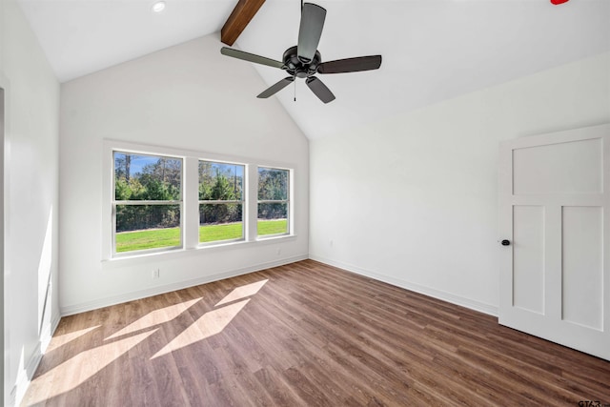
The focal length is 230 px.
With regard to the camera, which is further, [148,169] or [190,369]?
[148,169]

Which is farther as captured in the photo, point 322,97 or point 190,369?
point 322,97

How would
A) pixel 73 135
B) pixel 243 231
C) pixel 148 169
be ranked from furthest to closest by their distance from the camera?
pixel 243 231, pixel 148 169, pixel 73 135

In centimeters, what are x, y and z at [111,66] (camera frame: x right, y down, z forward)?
(-254, -180, 303)

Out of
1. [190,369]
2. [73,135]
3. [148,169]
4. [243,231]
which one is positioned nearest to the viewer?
[190,369]

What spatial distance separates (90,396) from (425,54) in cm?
458

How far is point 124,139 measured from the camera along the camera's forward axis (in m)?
3.15

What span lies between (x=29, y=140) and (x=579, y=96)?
195 inches

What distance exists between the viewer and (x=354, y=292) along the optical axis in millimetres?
3523

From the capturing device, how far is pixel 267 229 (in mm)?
4891

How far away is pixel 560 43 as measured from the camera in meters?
2.25

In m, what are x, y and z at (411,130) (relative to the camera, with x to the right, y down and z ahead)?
(1.65, -1.14, 3.59)

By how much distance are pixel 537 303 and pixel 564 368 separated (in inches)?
25.2

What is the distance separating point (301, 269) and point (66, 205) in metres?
3.60

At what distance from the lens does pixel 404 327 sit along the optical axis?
8.45 feet

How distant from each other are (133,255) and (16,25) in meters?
2.62

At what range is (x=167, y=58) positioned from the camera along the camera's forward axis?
347cm

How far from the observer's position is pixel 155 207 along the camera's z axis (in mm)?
3510

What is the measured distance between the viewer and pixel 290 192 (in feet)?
17.1

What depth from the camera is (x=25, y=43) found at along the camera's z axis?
1773mm

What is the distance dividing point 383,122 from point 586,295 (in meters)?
3.15

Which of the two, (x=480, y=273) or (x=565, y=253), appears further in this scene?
(x=480, y=273)

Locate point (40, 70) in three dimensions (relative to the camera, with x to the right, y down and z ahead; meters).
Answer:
(-2.40, -1.21, 2.10)
